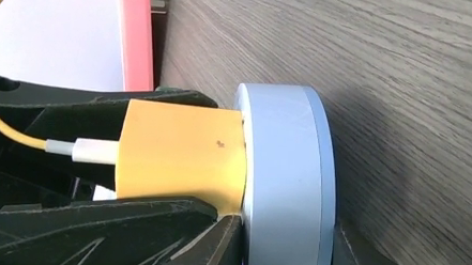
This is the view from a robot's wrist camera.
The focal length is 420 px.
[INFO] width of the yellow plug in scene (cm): 4.1
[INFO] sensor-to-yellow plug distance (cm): 13.8
